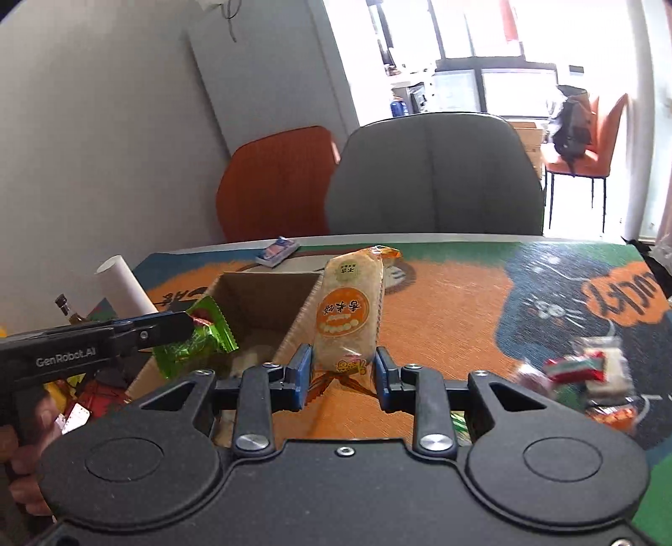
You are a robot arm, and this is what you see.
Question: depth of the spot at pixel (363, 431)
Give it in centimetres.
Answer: 27.4

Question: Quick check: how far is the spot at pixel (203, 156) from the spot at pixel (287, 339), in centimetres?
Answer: 98.5

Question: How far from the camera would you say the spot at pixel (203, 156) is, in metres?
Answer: 0.974

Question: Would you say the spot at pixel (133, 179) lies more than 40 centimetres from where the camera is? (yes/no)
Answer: yes

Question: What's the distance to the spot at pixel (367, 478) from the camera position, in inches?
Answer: 1.9

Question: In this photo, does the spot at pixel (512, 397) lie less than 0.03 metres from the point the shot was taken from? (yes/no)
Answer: no

